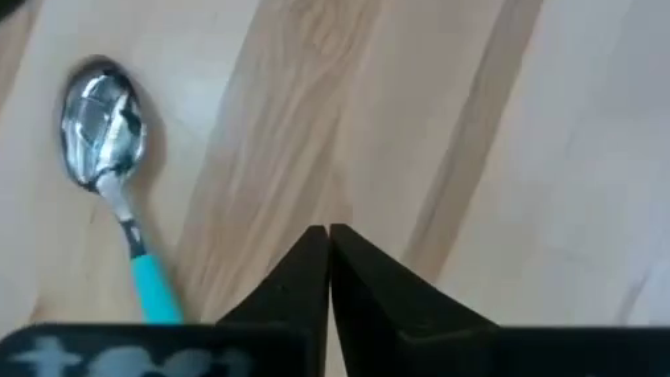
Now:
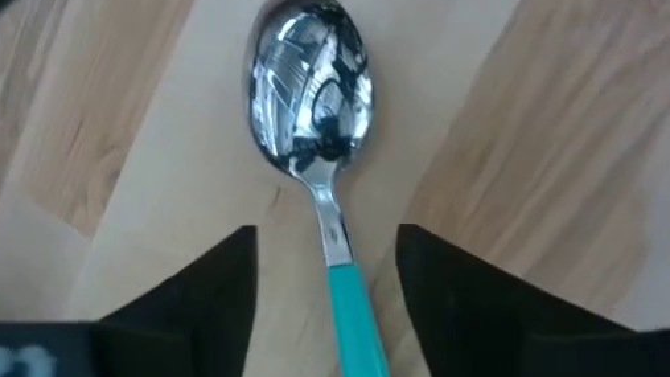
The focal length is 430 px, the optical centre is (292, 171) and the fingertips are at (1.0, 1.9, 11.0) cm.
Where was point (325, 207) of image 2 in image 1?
[124, 214]
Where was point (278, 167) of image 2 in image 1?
[89, 191]
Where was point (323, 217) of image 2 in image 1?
[123, 222]
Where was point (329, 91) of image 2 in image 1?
[122, 134]
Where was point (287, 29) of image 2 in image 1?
[90, 88]
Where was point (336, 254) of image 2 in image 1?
[135, 248]
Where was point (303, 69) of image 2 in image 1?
[104, 119]
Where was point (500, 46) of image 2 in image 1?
[232, 83]
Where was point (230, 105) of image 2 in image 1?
[48, 154]
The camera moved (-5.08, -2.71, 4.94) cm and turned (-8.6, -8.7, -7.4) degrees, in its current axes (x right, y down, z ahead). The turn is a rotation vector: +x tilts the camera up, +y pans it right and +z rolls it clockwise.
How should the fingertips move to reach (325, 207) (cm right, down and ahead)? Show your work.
In image 1: (124, 214)
Lens distortion: small
With the camera's turn undone = (124, 214) rotated by (8.6, 8.7, 7.4) degrees = (196, 132)
Parallax in x = 196 - 325 = -129 px
Pixels from centre = 196 - 292 = -96 px
Depth = (focal length * move right - pixels from centre * move ahead) / parallax = (430 * (-5.08) - (-96) * 4.94) / (-129) = (-2184.4 - (-474.24)) / (-129) = -1710.16 / (-129) = 13.3 cm
Right of the camera = (x - centre x) * depth / focal length = (325 - 292) * 13.3 / 430 = 1.0 cm
Down from the camera = (y - centre y) * depth / focal length = (207 - 171) * 13.3 / 430 = 1.1 cm
Offset = (right, down, depth) - fingertips = (1.0, 1.1, 13.3) - (1.0, 1.9, 11.0) = (0.0, -0.8, 2.3) cm
Between the fingers? no
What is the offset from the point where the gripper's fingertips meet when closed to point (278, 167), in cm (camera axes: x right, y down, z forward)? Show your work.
In image 1: (89, 191)
Lens distortion: small
With the camera's turn undone = (89, 191) rotated by (8.6, 8.7, 7.4) degrees = (166, 106)
Parallax in x = 166 - 278 = -112 px
Pixels from centre = 166 - 292 = -126 px
Depth = (focal length * move right - pixels from centre * move ahead) / parallax = (430 * (-5.08) - (-126) * 4.94) / (-112) = (-2184.4 - (-622.44)) / (-112) = -1561.96 / (-112) = 13.9 cm
Right of the camera = (x - centre x) * depth / focal length = (278 - 292) * 13.9 / 430 = -0.5 cm
Down from the camera = (y - centre y) * depth / focal length = (167 - 171) * 13.9 / 430 = -0.1 cm
Offset = (right, down, depth) - fingertips = (-0.5, -0.1, 13.9) - (1.0, 1.9, 11.0) = (-1.5, -2.0, 2.9) cm
Between the fingers? no
